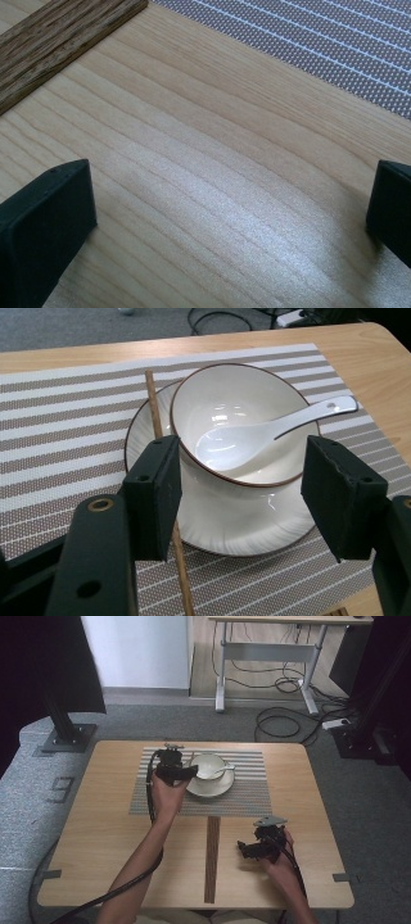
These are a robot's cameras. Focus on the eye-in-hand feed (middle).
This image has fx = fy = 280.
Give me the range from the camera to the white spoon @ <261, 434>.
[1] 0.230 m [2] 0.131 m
[1]
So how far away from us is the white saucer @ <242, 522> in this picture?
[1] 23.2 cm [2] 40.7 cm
[1]
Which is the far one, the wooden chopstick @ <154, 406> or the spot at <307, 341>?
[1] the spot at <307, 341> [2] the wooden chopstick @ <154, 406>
[1]
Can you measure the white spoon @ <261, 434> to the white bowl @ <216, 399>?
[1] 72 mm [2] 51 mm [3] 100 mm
[2]
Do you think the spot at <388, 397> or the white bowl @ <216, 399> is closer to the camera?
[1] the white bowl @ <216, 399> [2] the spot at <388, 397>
[1]
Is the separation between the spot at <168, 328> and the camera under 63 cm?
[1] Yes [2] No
[2]
